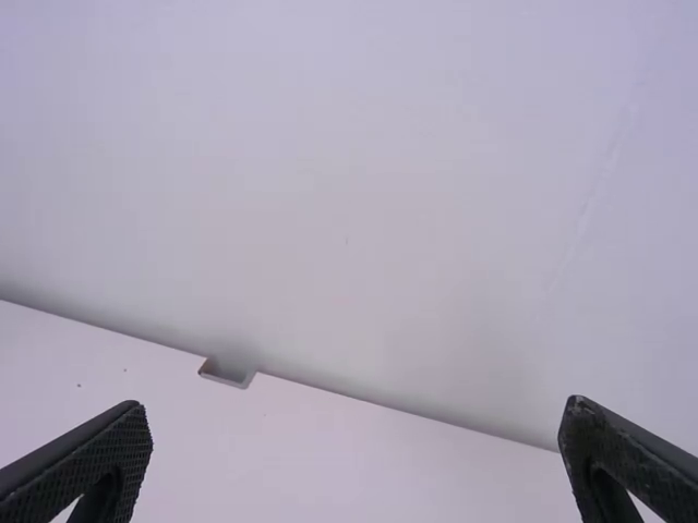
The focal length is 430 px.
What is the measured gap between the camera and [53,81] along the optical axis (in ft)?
1.404

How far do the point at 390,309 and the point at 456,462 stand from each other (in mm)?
181

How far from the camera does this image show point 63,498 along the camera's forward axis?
2.71 inches

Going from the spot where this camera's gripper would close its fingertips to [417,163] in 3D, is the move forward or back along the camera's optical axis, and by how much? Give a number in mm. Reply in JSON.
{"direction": "forward", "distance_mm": 292}

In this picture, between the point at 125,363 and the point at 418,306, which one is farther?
the point at 125,363

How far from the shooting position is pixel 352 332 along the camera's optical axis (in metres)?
0.497

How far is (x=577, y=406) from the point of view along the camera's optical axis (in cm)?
8.8

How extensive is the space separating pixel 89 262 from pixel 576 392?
0.600 metres

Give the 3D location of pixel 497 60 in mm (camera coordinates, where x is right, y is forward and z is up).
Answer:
(116, 335, 163)

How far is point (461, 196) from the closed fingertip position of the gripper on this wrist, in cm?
32.9

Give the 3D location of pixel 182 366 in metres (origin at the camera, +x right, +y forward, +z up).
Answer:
(-0.205, 0.522, -0.123)

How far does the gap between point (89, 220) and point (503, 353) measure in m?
0.500

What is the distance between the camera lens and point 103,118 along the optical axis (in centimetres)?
43.6

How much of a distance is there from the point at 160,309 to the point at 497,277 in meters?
0.411

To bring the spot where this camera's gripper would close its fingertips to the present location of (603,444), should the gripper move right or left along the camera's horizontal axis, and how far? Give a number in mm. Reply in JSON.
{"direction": "right", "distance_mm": 46}

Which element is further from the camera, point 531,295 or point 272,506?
point 531,295

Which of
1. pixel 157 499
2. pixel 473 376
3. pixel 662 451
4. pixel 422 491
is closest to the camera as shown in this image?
pixel 662 451

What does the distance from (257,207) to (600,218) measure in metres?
0.325

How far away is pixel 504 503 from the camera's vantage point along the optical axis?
0.432 m

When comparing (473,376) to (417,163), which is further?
(473,376)

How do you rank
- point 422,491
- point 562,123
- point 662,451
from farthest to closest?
point 422,491 → point 562,123 → point 662,451

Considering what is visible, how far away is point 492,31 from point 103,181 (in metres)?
0.420

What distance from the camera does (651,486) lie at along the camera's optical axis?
66mm

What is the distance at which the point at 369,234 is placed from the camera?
0.432 meters

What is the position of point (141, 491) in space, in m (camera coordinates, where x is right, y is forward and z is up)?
(-0.192, 0.389, -0.207)

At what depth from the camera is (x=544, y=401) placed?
0.485 meters

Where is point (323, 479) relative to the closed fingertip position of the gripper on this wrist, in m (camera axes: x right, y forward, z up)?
(-0.028, 0.331, -0.179)
